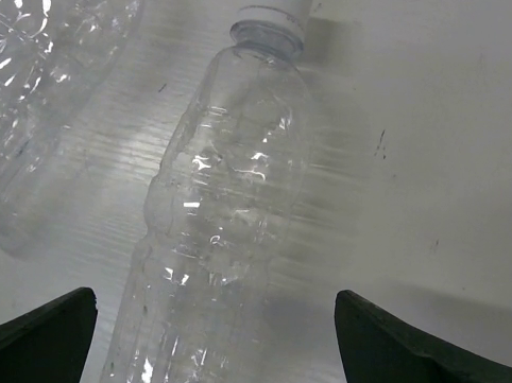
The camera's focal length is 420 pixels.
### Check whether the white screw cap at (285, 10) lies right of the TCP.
Yes

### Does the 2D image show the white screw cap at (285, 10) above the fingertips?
Yes

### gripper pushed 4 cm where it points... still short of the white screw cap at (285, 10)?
Yes

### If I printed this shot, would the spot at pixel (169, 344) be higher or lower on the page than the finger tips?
Lower

